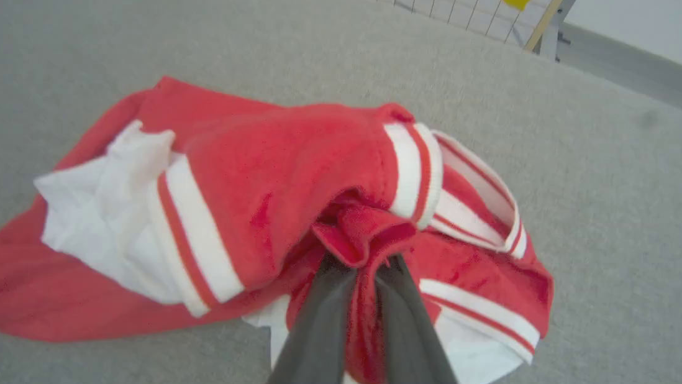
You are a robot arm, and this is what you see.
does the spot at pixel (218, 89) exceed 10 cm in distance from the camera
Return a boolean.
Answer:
true
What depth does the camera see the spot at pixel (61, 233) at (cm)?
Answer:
The camera is 16.1 cm from the spot at pixel (61, 233).
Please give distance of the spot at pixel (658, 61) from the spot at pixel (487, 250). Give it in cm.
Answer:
About 100.5 cm, straight-line.
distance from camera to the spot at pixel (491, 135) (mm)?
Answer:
About 227 mm.
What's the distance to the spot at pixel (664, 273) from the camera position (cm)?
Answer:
The depth is 17.7 cm.
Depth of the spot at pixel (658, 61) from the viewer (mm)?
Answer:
It's 735 mm away.
